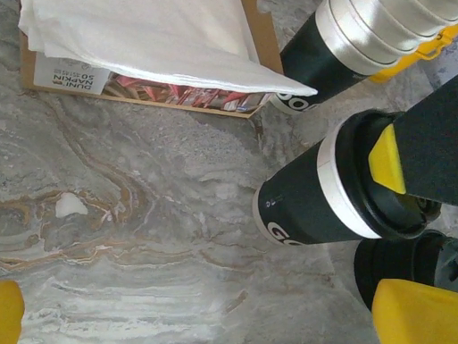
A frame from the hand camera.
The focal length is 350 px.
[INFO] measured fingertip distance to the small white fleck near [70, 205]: 178 millimeters
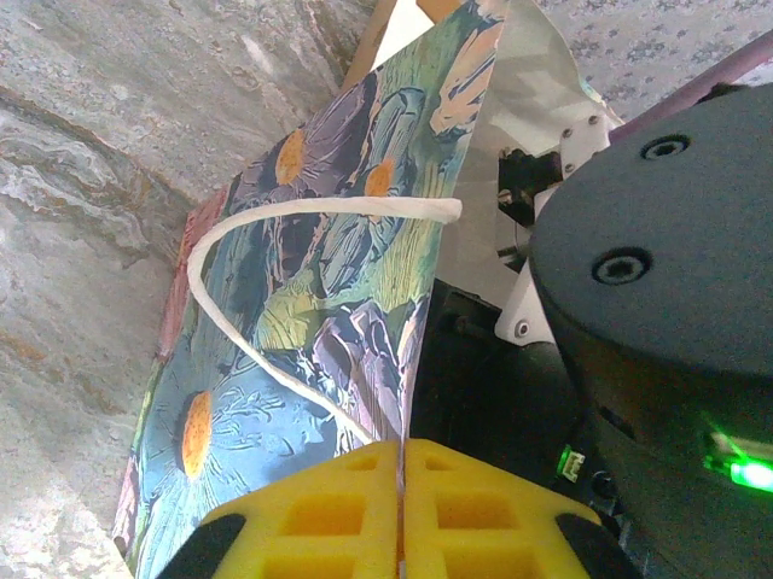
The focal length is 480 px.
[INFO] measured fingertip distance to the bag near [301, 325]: 59 millimeters
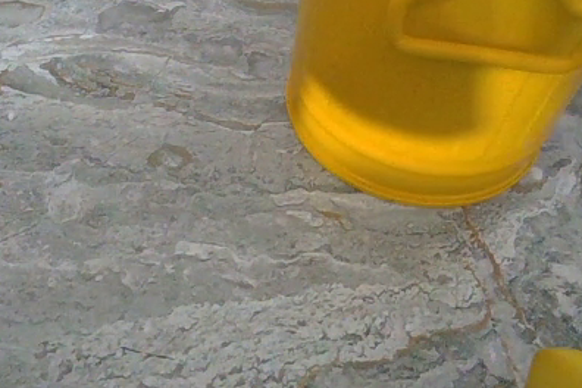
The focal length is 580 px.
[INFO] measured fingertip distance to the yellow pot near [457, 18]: 89 millimeters
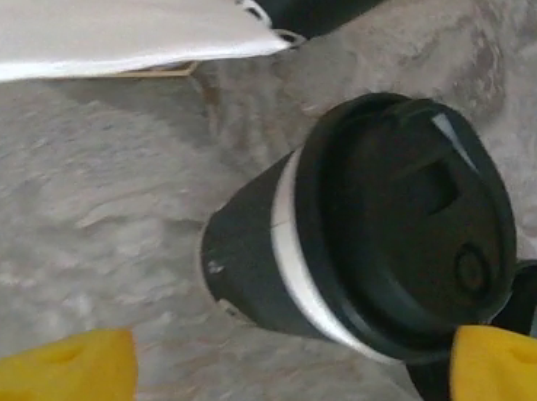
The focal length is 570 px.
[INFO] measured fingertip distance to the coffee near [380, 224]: 78 millimeters
